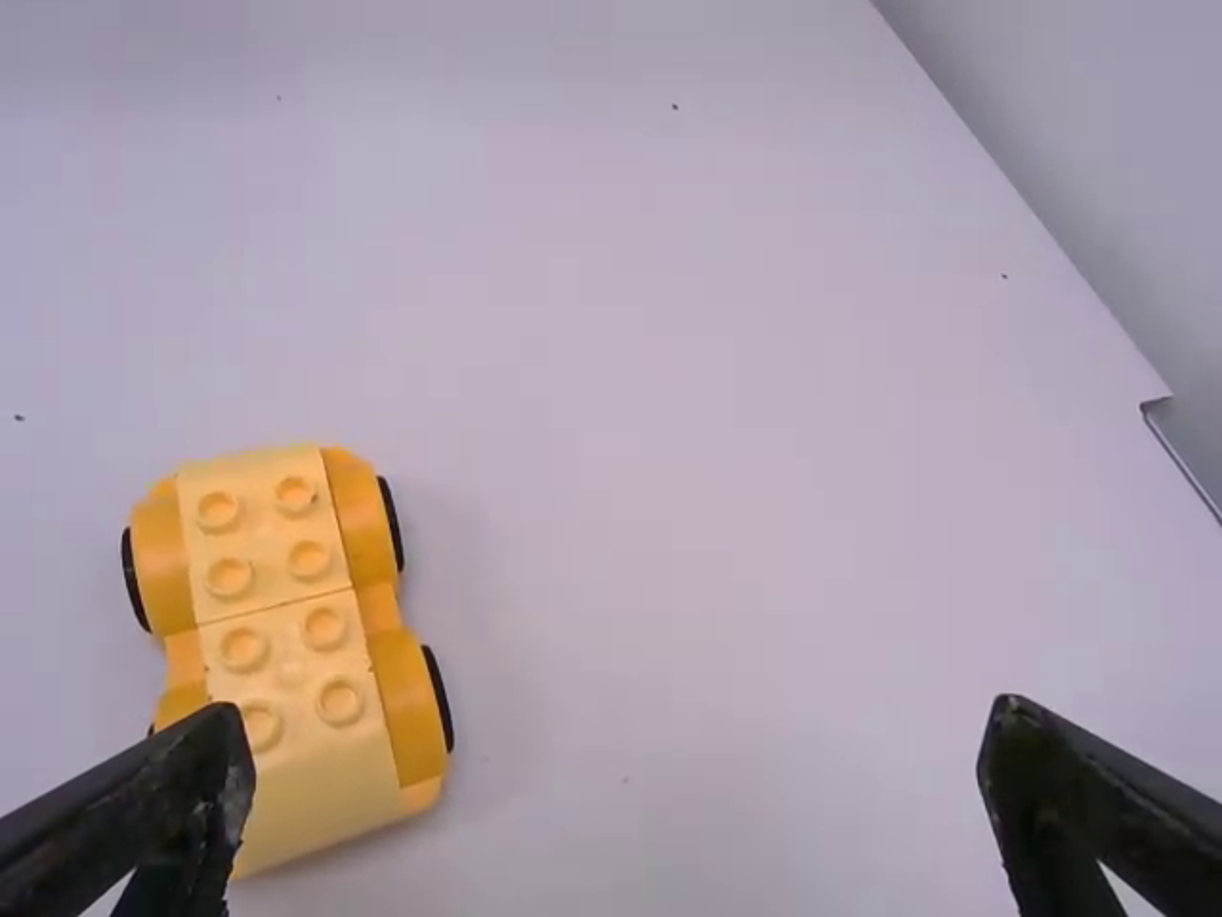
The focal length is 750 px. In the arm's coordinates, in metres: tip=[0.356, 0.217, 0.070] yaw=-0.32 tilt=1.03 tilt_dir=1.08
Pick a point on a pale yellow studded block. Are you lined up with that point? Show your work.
Pale yellow studded block: at (260, 530)
Spot straight below the gripper: (505, 833)
Offset right in the image ≈ -0.063 m
Offset up in the image ≈ 0.055 m
Image right, in the arm's axes = (cos(yaw), sin(yaw)) = (cos(-0.32), sin(-0.32)) = (0.949, -0.315)
Image up, in the arm's axes = (-sin(yaw), cos(yaw)) = (0.315, 0.949)
Move = offset right × image right + offset up × image up = -0.063 × (0.949, -0.315) + 0.055 × (0.315, 0.949) = (-0.042, 0.072) m
New position = tip + move = (0.356, 0.217) + (-0.042, 0.072) = (0.314, 0.289) m
Distance to move = √((-0.042)² + 0.072²) = 0.083 m
Lined up (within 0.02 m)? 0.083 ≥ 0.02, so no
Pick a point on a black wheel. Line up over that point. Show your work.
Black wheel: at (125, 553)
Spot straight below the gripper: (505, 833)
Offset right in the image ≈ -0.093 m
Offset up in the image ≈ 0.052 m
Image right, in the arm's axes = (cos(yaw), sin(yaw)) = (cos(-0.32), sin(-0.32)) = (0.949, -0.315)
Image up, in the arm's axes = (-sin(yaw), cos(yaw)) = (0.315, 0.949)
Move = offset right × image right + offset up × image up = -0.093 × (0.949, -0.315) + 0.052 × (0.315, 0.949) = (-0.072, 0.079) m
New position = tip + move = (0.356, 0.217) + (-0.072, 0.079) = (0.284, 0.296) m
Distance to move = √((-0.072)² + 0.079²) = 0.107 m
Lined up to begin with (within 0.02 m)? 0.107 ≥ 0.02, so no
